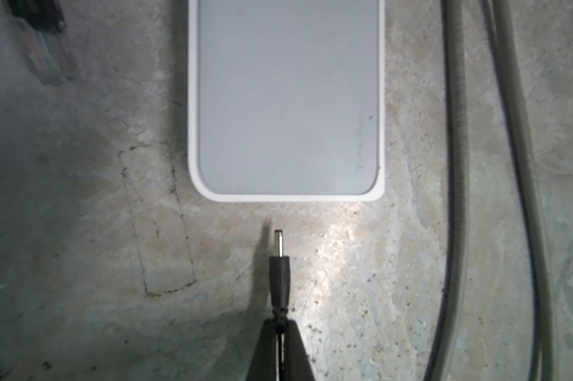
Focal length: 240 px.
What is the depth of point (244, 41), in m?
0.080
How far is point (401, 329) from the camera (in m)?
0.114
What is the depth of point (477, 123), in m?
0.124
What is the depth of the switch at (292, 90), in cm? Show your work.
Physical size: about 7.2 cm
Endpoints: (187, 90), (385, 90)
Size in the image = 385 - 187 = 198 px
Distance = focal length * physical size / size in the image = 240 * 7.2 / 198 = 8.7 cm
